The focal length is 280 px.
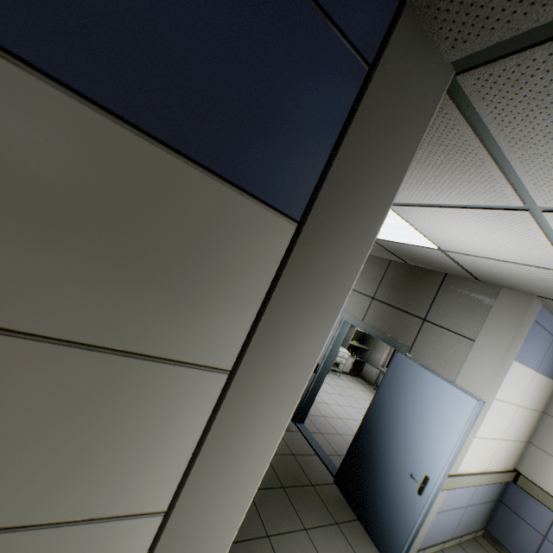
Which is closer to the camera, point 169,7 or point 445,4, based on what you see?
point 169,7

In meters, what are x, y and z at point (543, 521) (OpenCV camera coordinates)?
(3.68, 3.37, 3.81)

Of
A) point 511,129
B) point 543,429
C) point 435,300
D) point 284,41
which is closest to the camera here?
point 284,41

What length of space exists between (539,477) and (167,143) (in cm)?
613

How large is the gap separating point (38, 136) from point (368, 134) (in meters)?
0.81

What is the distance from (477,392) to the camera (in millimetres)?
2984

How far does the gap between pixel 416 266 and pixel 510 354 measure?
5.09 ft

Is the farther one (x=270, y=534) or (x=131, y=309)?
(x=270, y=534)

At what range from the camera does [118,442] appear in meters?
0.75

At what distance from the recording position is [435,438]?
302cm

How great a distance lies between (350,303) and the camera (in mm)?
4863

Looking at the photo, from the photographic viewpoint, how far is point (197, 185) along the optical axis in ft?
2.22

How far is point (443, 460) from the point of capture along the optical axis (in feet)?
9.45

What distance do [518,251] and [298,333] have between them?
2.08 m

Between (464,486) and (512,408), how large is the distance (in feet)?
3.79

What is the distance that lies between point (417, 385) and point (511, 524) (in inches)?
115

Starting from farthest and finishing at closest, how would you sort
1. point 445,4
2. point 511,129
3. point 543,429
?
point 543,429
point 511,129
point 445,4

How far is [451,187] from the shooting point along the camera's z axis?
1611mm

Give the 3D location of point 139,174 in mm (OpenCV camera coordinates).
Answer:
(-306, -227, 617)

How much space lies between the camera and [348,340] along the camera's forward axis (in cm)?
915

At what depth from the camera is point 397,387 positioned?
359cm

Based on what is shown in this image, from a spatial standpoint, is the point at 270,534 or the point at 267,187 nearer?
the point at 267,187

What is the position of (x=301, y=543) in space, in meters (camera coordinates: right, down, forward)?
(0.26, 2.70, 2.80)
